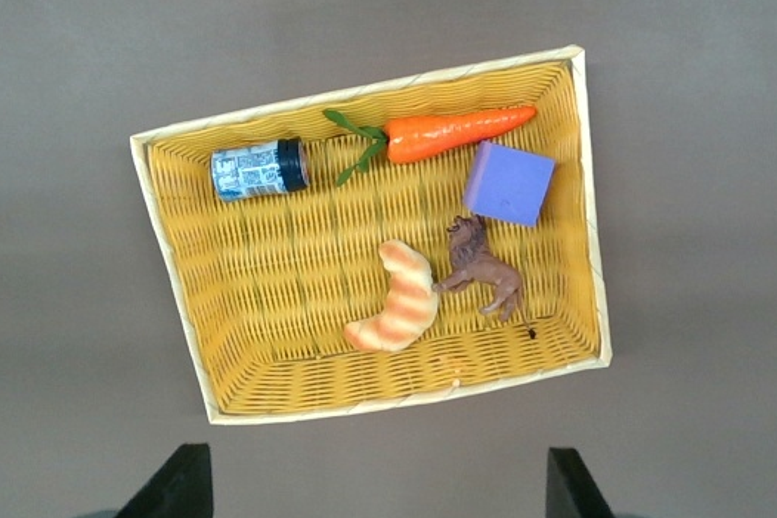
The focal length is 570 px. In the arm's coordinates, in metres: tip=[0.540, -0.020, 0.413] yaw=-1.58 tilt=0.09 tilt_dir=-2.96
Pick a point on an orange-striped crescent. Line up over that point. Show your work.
Orange-striped crescent: at (398, 300)
Spot straight below the gripper: (400, 230)
Gap right in the image ≈ -0.003 m
Gap up in the image ≈ -0.063 m
Image right, in the arm's axes = (cos(yaw), sin(yaw)) = (cos(-1.58), sin(-1.58)) = (-0.009, -1.000)
Image up, in the arm's axes = (-sin(yaw), cos(yaw)) = (1.000, -0.009)
Move = gap right × image right + gap up × image up = -0.003 × (-0.009, -1.000) + (-0.063) × (1.000, -0.009) = (-0.063, 0.004) m
Target = tip + move = (0.540, -0.020) + (-0.063, 0.004) = (0.477, -0.016) m
Length of the move = √((-0.063)² + 0.004²) = 0.063 m
Lined up before moving (within 0.02 m)? 0.063 ≥ 0.02, so no
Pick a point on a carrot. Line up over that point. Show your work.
Carrot: at (442, 133)
Spot straight below the gripper: (400, 230)
Gap right in the image ≈ 0.040 m
Gap up in the image ≈ 0.092 m
Image right, in the arm's axes = (cos(yaw), sin(yaw)) = (cos(-1.58), sin(-1.58)) = (-0.009, -1.000)
Image up, in the arm's axes = (-sin(yaw), cos(yaw)) = (1.000, -0.009)
Move = gap right × image right + gap up × image up = 0.040 × (-0.009, -1.000) + 0.092 × (1.000, -0.009) = (0.092, -0.041) m
Target = tip + move = (0.540, -0.020) + (0.092, -0.041) = (0.632, -0.061) m
Length of the move = √(0.092² + (-0.041)²) = 0.101 m
Lined up before moving (within 0.02 m)? 0.101 ≥ 0.02, so no
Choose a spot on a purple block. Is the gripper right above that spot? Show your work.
Purple block: at (508, 183)
Spot straight below the gripper: (400, 230)
Gap right in the image ≈ 0.096 m
Gap up in the image ≈ 0.049 m
Image right, in the arm's axes = (cos(yaw), sin(yaw)) = (cos(-1.58), sin(-1.58)) = (-0.009, -1.000)
Image up, in the arm's axes = (-sin(yaw), cos(yaw)) = (1.000, -0.009)
Move = gap right × image right + gap up × image up = 0.096 × (-0.009, -1.000) + 0.049 × (1.000, -0.009) = (0.048, -0.096) m
Target = tip + move = (0.540, -0.020) + (0.048, -0.096) = (0.588, -0.116) m
Length of the move = √(0.048² + (-0.096)²) = 0.107 m
Lined up (within 0.02 m)? 0.107 ≥ 0.02, so no
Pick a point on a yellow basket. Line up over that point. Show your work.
Yellow basket: at (375, 236)
Spot straight below the gripper: (400, 230)
Gap right in the image ≈ -0.024 m
Gap up in the image ≈ -0.006 m
Image right, in the arm's axes = (cos(yaw), sin(yaw)) = (cos(-1.58), sin(-1.58)) = (-0.009, -1.000)
Image up, in the arm's axes = (-sin(yaw), cos(yaw)) = (1.000, -0.009)
Move = gap right × image right + gap up × image up = -0.024 × (-0.009, -1.000) + (-0.006) × (1.000, -0.009) = (-0.006, 0.024) m
Target = tip + move = (0.540, -0.020) + (-0.006, 0.024) = (0.534, 0.004) m
Length of the move = √((-0.006)² + 0.024²) = 0.025 m
Lined up before moving (within 0.02 m)? 0.025 ≥ 0.02, so no
